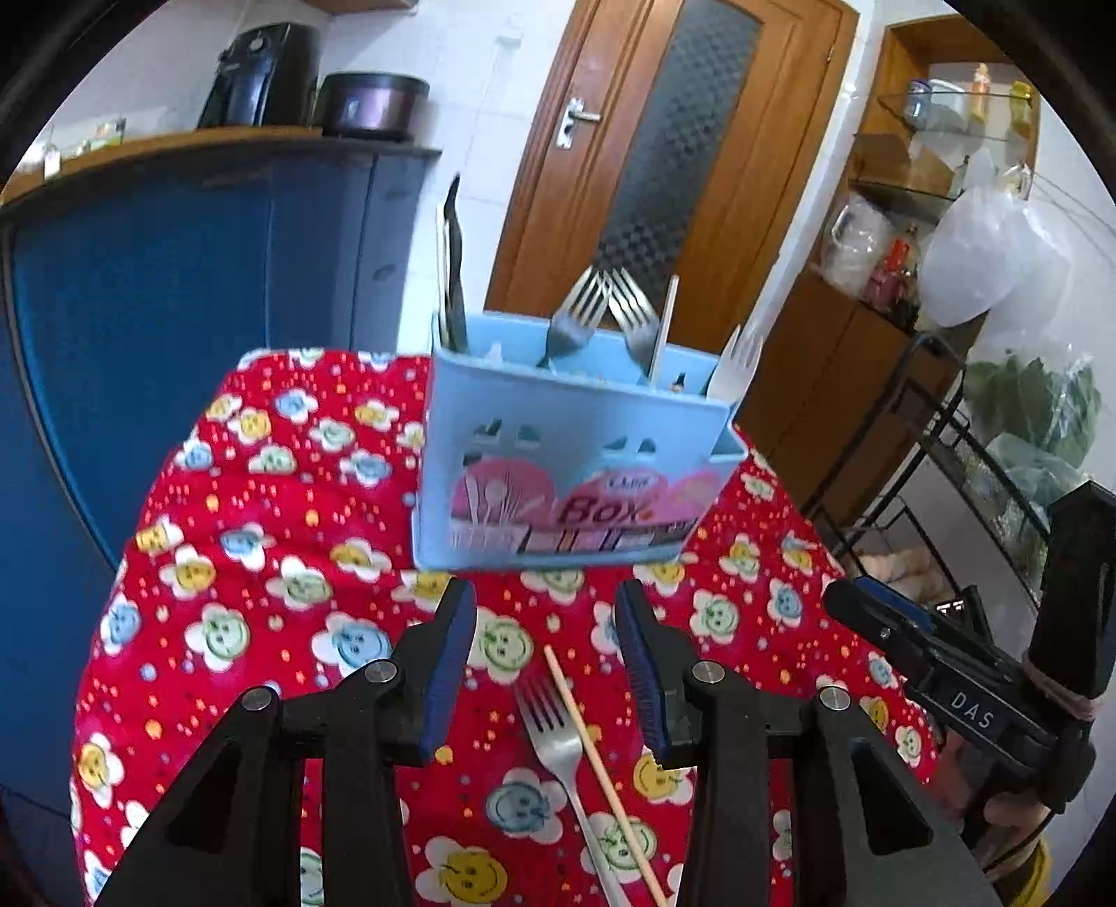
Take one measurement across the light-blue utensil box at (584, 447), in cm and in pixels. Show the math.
True size ≈ 14.1 cm
Edge pixels: (570, 567), (598, 330)
Apparent size = √((598 − 570)² + (567 − 330)²) = 239 px
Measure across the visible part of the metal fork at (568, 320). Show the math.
True size ≈ 2.4 cm
Edge pixels: (555, 311), (591, 335)
Apparent size = √((591 − 555)² + (335 − 311)²) = 43 px
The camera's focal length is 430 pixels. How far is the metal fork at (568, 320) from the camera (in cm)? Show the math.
Distance from the camera = focal length × true size / apparent size = 430 × 2.4 / 43 = 24.0 cm
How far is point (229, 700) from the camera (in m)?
0.141
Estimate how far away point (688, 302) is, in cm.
130.7
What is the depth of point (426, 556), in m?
0.243
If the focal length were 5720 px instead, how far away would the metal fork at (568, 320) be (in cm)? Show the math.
Distance from the camera = focal length × true size / apparent size = 5720 × 2.4 / 43 = 319.3 cm
